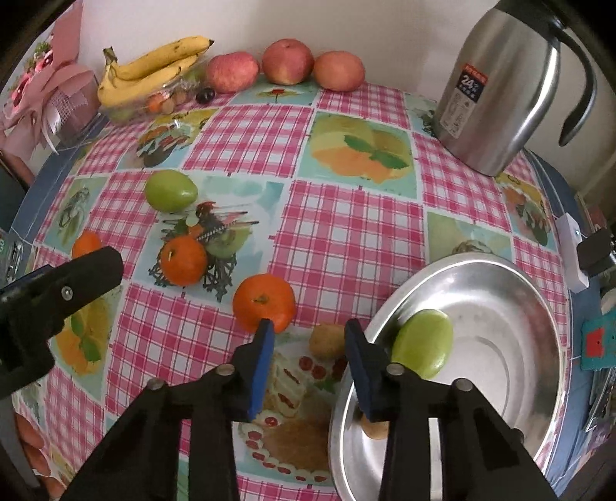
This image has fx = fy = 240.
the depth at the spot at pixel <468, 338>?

6.0 inches

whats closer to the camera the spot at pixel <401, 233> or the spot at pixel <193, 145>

The spot at pixel <401, 233>

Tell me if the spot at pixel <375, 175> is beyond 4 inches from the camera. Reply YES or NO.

YES

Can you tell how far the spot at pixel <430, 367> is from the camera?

4.6 inches

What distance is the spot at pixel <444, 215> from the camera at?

7.5 inches

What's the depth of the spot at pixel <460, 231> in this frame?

7.4 inches

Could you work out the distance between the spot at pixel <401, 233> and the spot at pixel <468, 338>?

4.1 inches

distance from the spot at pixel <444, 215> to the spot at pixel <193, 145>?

10.8 inches

